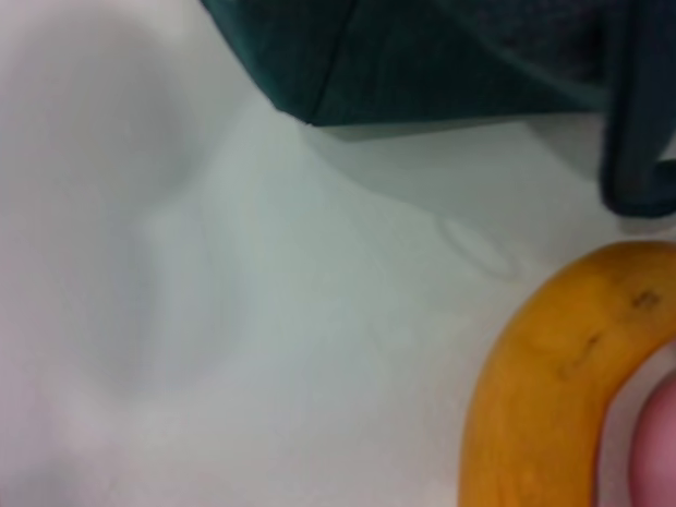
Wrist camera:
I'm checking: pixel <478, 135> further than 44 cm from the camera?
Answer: no
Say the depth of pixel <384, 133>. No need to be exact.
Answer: 24 cm
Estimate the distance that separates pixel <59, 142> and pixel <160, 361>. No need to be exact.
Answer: 11 cm
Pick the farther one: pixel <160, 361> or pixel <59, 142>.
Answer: pixel <59, 142>
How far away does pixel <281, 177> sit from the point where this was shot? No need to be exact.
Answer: 25 cm
